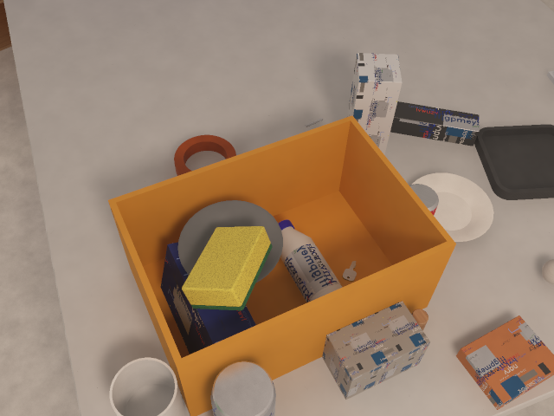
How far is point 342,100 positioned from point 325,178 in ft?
0.84

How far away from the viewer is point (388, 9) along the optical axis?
136.2 centimetres

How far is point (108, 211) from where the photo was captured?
39.19 inches

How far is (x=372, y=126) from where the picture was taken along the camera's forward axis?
3.260ft

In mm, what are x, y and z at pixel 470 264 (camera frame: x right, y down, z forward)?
(308, 90, 946)

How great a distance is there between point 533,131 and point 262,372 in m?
0.73

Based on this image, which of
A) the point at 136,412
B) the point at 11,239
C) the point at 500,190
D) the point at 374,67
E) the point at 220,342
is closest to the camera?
the point at 220,342

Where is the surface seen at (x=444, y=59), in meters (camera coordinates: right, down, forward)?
(0.354, -0.313, 1.257)

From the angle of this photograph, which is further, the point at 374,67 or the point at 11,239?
the point at 11,239

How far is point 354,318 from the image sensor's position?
0.79 metres

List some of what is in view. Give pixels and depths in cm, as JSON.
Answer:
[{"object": "plate", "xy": [460, 205], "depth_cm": 101.3}, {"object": "box", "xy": [507, 361], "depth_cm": 81.8}]

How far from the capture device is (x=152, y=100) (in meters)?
1.16

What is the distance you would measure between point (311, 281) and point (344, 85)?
499 mm

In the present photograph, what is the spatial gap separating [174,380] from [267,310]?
0.649 feet

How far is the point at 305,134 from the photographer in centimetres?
87.6

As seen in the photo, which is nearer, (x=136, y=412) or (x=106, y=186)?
(x=136, y=412)

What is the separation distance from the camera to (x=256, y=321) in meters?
0.88

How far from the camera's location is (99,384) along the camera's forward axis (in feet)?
2.67
